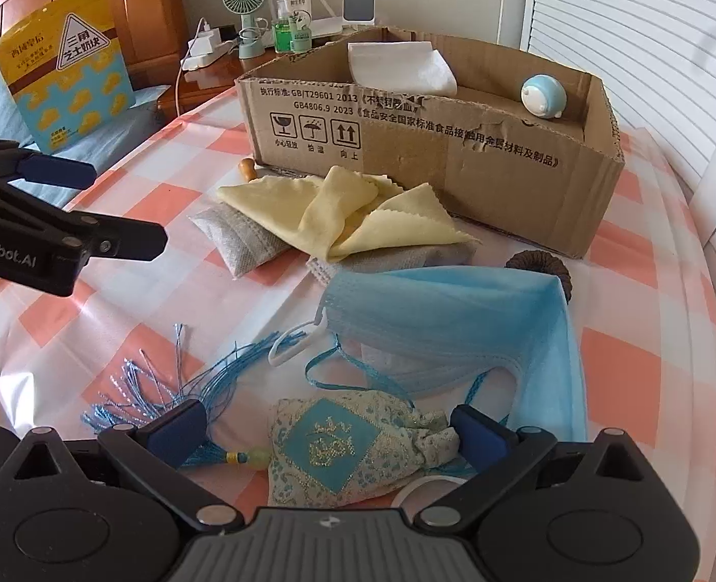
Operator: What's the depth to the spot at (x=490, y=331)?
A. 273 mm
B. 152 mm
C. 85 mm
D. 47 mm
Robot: B
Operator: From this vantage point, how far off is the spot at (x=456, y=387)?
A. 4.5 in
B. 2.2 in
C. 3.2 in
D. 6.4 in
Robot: D
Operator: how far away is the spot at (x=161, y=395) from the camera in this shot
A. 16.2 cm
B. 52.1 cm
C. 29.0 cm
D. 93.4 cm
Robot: A
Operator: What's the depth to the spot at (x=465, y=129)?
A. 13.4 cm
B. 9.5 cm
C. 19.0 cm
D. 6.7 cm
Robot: C
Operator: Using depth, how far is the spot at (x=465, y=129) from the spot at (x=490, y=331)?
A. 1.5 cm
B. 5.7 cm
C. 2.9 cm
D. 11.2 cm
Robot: D
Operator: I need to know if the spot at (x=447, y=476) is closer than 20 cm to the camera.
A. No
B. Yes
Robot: B
